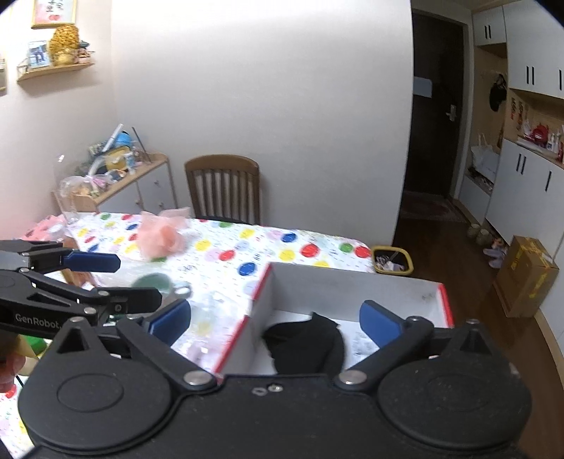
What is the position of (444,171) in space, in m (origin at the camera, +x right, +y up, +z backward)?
(1.906, 0.782, -2.467)

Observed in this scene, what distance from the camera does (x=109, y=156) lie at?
105.9cm

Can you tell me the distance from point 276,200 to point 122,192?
778 mm

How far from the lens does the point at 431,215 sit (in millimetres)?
2260

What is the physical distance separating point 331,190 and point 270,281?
98.4 centimetres

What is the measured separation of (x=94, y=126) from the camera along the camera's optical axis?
108.8 cm

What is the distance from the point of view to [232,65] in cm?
104.1

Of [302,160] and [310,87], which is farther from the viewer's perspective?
[302,160]

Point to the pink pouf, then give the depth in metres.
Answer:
(160, 238), 0.569 metres

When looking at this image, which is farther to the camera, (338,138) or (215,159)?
(215,159)

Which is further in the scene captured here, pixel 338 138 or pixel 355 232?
pixel 355 232

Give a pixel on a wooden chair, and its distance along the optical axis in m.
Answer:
(224, 187), 1.373 m

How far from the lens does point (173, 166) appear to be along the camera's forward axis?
1381mm

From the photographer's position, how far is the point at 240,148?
4.153ft

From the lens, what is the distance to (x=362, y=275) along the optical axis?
0.372 metres

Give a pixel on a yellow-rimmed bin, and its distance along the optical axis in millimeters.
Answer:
(393, 261), 1340 millimeters

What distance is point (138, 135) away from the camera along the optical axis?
1300mm

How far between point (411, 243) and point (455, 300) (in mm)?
666

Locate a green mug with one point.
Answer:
(152, 282)

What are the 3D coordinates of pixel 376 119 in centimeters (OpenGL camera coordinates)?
(46.4, 56.3, -106.4)

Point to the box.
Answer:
[353,286]

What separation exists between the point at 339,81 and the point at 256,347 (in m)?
1.127

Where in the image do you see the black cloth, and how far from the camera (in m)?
(307,343), 0.354 m
